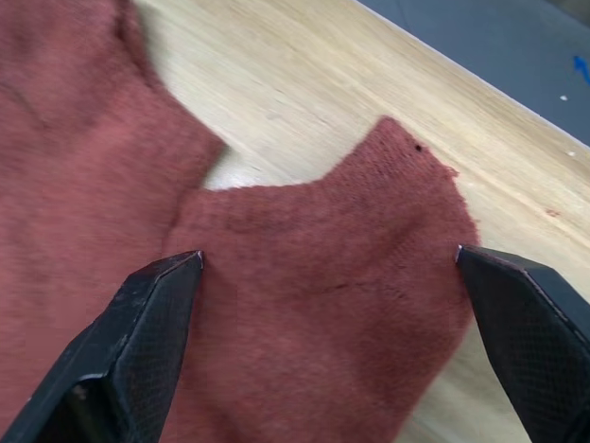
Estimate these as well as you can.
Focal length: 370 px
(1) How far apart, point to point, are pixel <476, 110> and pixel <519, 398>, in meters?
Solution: 0.091
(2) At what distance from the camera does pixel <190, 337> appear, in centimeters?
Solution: 10.0
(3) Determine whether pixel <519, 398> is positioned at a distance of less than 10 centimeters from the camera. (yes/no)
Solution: yes
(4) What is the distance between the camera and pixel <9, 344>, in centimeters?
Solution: 9.9
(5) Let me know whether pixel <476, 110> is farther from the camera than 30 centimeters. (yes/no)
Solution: no
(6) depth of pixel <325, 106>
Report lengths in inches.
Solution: 5.0
